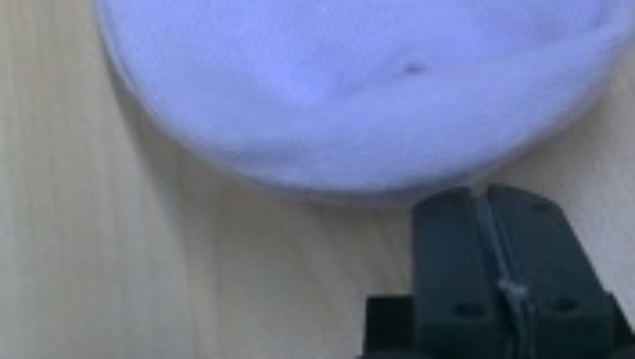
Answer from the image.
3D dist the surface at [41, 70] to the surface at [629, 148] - 0.103 m
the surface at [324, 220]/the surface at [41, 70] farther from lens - the surface at [41, 70]
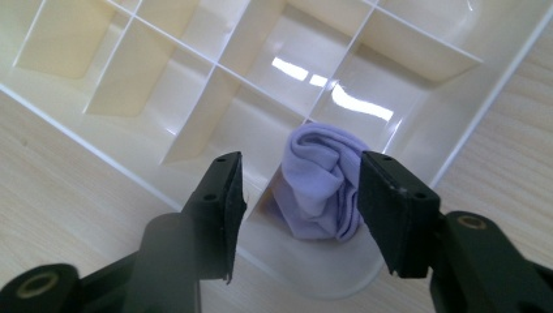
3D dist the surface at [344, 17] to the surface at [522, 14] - 0.081 m
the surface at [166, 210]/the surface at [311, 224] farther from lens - the surface at [166, 210]
